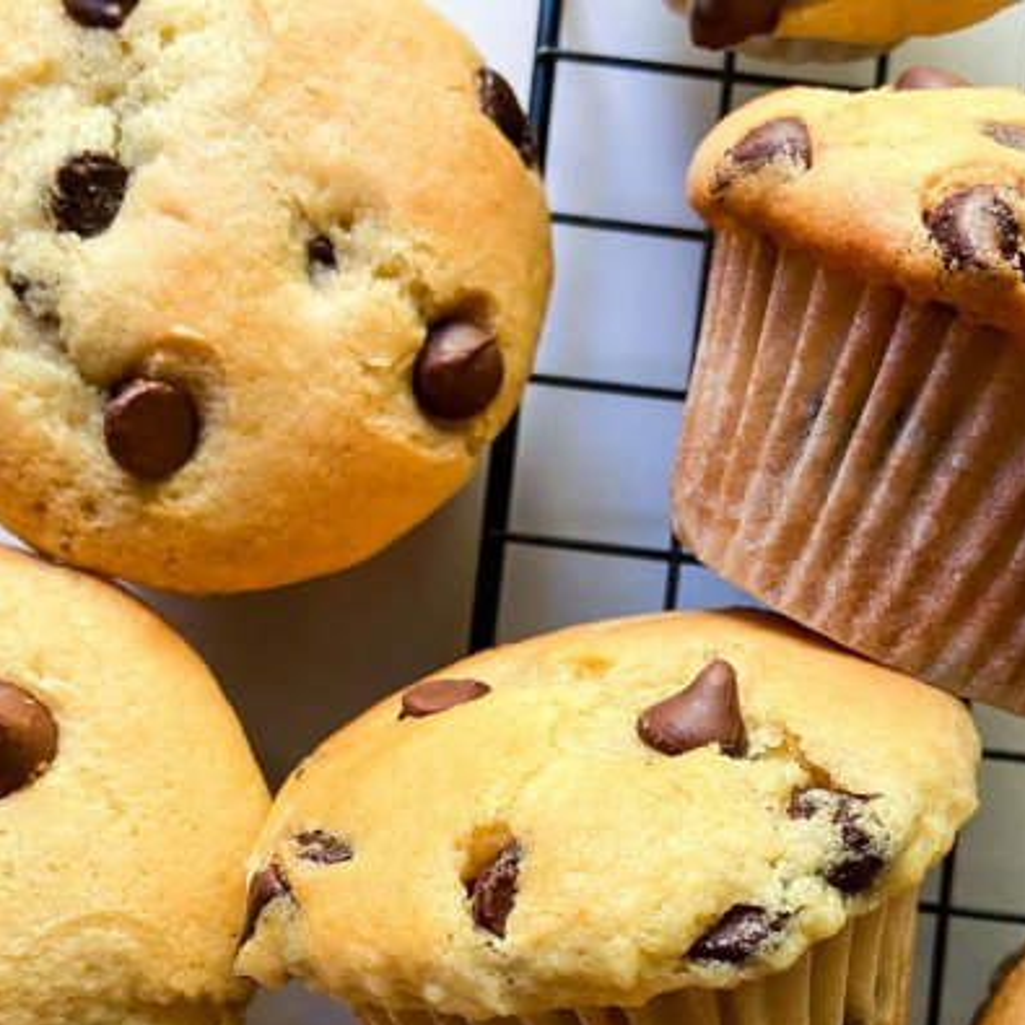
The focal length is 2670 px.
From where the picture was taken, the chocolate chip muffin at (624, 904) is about 0.238 m away.
